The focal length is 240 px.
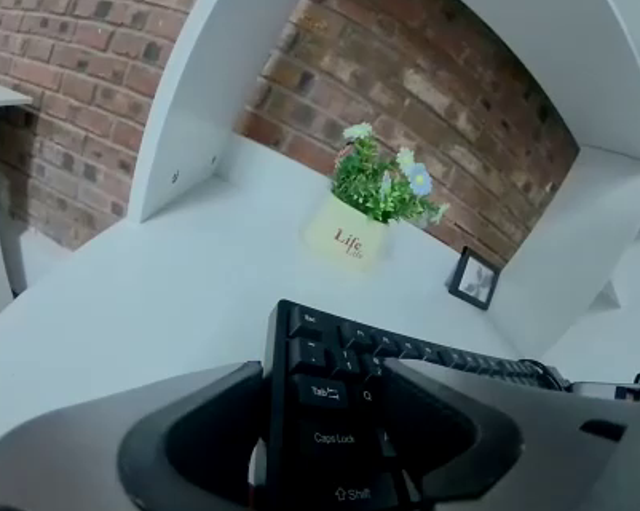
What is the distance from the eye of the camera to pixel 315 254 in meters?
0.323

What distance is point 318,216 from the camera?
0.318 metres

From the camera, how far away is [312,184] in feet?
1.319

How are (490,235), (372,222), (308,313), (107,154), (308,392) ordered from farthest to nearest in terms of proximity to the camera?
(490,235) → (107,154) → (372,222) → (308,313) → (308,392)

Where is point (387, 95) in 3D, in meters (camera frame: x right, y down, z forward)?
(0.130, -0.309, 0.399)

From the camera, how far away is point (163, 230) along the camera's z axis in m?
0.201

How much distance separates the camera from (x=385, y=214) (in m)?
0.305

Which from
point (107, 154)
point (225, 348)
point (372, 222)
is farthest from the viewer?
point (107, 154)

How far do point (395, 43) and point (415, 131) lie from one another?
0.179m

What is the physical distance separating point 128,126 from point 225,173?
26.7 centimetres

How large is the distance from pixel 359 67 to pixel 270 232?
352 millimetres

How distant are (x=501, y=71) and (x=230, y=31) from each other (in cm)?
56.9

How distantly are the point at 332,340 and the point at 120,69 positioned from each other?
2.000 feet

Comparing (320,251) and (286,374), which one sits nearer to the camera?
(286,374)

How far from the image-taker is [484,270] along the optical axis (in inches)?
20.50

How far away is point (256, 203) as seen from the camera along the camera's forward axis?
364 mm

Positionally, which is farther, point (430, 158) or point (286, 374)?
point (430, 158)

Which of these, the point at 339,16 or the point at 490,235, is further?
the point at 490,235

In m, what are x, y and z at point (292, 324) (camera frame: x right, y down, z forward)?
(-0.012, 0.031, 0.106)

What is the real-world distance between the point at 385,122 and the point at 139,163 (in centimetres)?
42.9

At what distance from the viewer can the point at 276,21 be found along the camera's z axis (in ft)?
0.767

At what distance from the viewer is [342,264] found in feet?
1.058

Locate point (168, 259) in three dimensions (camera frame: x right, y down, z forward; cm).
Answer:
(-12.4, 0.4, 17.8)
